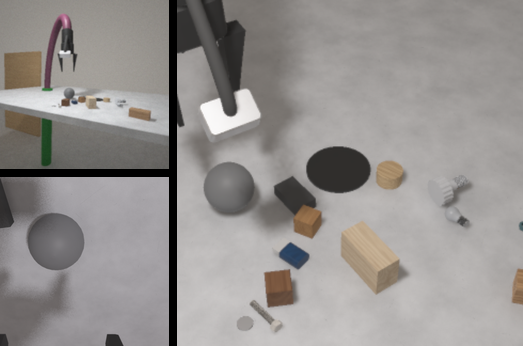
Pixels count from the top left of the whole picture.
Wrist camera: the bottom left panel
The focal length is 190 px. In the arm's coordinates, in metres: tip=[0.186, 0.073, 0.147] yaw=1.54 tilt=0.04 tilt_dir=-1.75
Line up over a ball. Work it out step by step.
Ball: pixel (56, 241)
Where the gripper would land: (64, 257)
Offset right in the image ≈ -0.009 m
Offset up in the image ≈ 0.018 m
Image right, in the arm's axes = (cos(yaw), sin(yaw)) = (cos(1.54), sin(1.54)) = (0.031, 1.000)
Image up, in the arm's axes = (-sin(yaw), cos(yaw)) = (-1.000, 0.031)
Move = offset right × image right + offset up × image up = -0.009 × (0.031, 1.000) + 0.018 × (-1.000, 0.031) = (-0.018, -0.008) m
Target = tip + move = (0.186, 0.073) + (-0.018, -0.008) = (0.168, 0.065) m
Length of the move = √((-0.018)² + (-0.008)²) = 0.01970 m
Lined up before moving (within 0.02 m)? 0.01970 < 0.02, so yes
